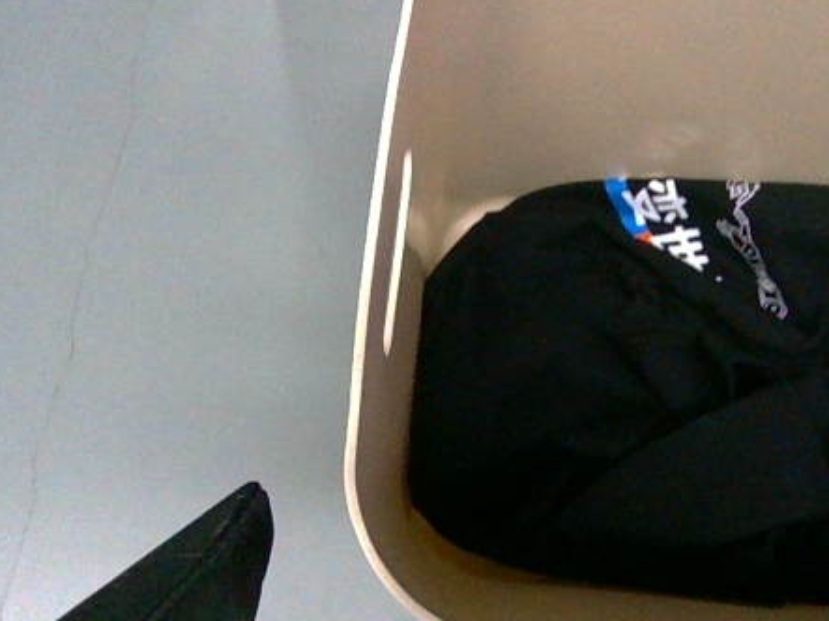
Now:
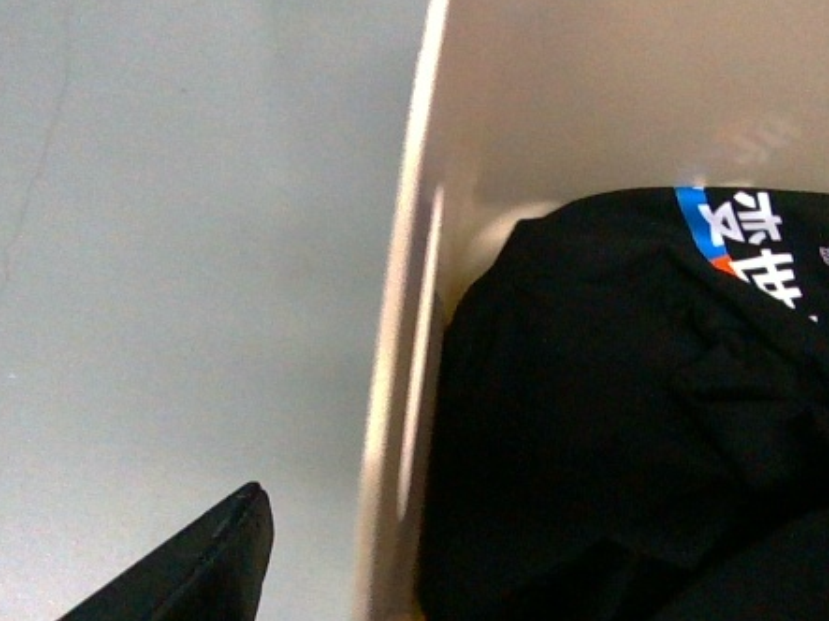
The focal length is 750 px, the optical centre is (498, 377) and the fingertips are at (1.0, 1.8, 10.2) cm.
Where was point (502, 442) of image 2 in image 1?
[469, 370]
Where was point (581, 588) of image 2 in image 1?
[531, 475]
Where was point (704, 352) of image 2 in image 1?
[628, 302]
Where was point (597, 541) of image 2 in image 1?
[542, 440]
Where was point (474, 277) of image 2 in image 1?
[448, 259]
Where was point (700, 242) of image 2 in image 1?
[626, 222]
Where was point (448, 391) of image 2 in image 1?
[427, 336]
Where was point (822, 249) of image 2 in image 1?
[718, 222]
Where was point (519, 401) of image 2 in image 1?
[482, 340]
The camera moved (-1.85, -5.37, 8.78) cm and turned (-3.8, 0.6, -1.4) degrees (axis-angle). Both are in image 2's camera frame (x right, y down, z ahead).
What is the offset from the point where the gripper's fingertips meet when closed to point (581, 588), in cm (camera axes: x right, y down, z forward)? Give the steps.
In image 1: (531, 475)
Lens distortion: small
Without the rotation = (531, 475) rotated by (3.8, -0.6, 1.4) degrees = (521, 425)
Disparity in y = 425 - 588 = -163 px
Pixels from centre = 425 - 377 = 48 px
Depth = (focal length * move down - pixels from centre * move ahead) / disparity = (750 * (-5.37) - 48 * 8.78) / (-163) = (-4027.5 - 421.44) / (-163) = -4448.94 / (-163) = 27.3 cm
Right of the camera = (x - centre x) * depth / focal length = (581 - 498) * 27.3 / 750 = 3.0 cm
Down from the camera = (y - centre y) * depth / focal length = (588 - 377) * 27.3 / 750 = 7.7 cm
Offset = (right, down, depth) - fingertips = (3.0, 7.7, 27.3) - (1.0, 1.8, 10.2) = (2.0, 5.9, 17.1) cm
Would the fingertips close on that exact spot? no
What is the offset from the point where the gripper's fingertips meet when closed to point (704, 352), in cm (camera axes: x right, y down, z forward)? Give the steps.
In image 1: (628, 302)
Lens distortion: small
Without the rotation = (628, 302) rotated by (3.8, -0.6, 1.4) degrees = (623, 255)
Disparity in y = 255 - 352 = -97 px
Pixels from centre = 255 - 377 = -122 px
Depth = (focal length * move down - pixels from centre * move ahead) / disparity = (750 * (-5.37) - (-122) * 8.78) / (-97) = (-4027.5 - (-1071.16)) / (-97) = -2956.34 / (-97) = 30.5 cm
Right of the camera = (x - centre x) * depth / focal length = (704 - 498) * 30.5 / 750 = 8.4 cm
Down from the camera = (y - centre y) * depth / focal length = (352 - 377) * 30.5 / 750 = -1.0 cm
Offset = (right, down, depth) - fingertips = (8.4, -1.0, 30.5) - (1.0, 1.8, 10.2) = (7.4, -2.8, 20.3) cm
Would the fingertips close on that exact spot? no
